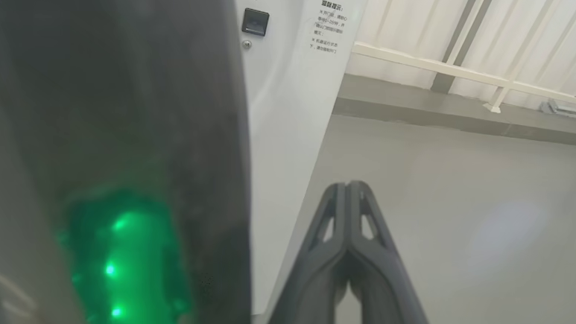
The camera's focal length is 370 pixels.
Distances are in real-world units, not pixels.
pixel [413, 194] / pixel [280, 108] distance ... 69.6 centimetres.
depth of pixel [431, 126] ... 134.1 centimetres.
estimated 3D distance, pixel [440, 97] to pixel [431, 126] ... 18.5 centimetres.
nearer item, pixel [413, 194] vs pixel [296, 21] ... Pixel [296, 21].
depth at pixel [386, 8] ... 116.1 centimetres.
